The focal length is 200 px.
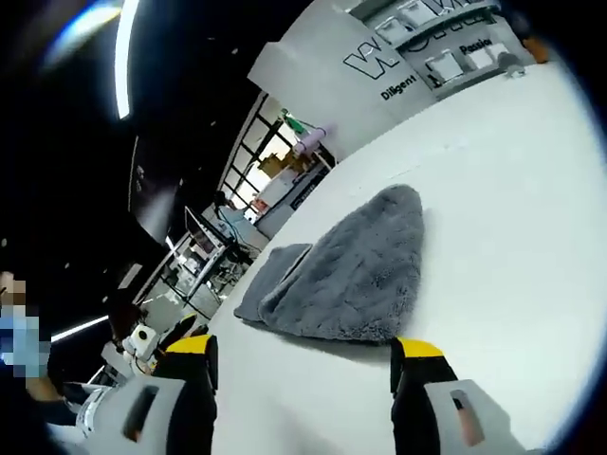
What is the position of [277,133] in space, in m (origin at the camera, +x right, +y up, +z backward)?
(-0.566, 2.304, -3.664)

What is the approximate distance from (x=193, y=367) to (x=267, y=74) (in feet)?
10.546

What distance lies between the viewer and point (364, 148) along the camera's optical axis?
34.66 inches

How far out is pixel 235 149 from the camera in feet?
14.713

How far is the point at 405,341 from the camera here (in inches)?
3.69

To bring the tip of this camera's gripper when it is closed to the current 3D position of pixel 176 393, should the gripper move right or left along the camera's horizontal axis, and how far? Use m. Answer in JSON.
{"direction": "left", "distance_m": 0.060}

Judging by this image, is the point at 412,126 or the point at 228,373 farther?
the point at 412,126

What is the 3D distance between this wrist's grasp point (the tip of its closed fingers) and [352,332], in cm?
2.4

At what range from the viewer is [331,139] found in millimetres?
2524

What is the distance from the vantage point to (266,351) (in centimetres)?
24.8

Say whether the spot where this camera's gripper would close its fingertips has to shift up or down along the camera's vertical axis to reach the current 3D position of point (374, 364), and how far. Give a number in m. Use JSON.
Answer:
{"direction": "down", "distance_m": 0.037}

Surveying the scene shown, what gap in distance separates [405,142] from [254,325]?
0.602 meters

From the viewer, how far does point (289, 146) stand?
379.5 centimetres

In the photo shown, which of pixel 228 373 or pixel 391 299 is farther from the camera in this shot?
pixel 228 373

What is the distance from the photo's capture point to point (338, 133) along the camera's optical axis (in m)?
2.416

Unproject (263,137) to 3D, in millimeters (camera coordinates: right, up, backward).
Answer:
(-922, 2363, -3928)

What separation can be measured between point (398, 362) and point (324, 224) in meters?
0.402

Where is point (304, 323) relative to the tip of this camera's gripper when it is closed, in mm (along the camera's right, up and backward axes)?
(-11, -19, -49)

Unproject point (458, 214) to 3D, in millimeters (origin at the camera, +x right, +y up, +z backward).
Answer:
(161, 31, -163)

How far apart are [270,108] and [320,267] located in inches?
162.80

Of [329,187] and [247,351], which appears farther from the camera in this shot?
[329,187]

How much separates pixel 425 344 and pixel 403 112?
268.2cm

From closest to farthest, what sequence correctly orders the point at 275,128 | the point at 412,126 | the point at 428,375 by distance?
the point at 428,375, the point at 412,126, the point at 275,128

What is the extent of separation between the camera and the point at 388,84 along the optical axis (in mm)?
1661

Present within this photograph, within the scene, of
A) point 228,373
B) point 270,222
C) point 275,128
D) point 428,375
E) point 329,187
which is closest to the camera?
point 428,375

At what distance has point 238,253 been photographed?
0.995m

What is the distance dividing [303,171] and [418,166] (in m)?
2.664
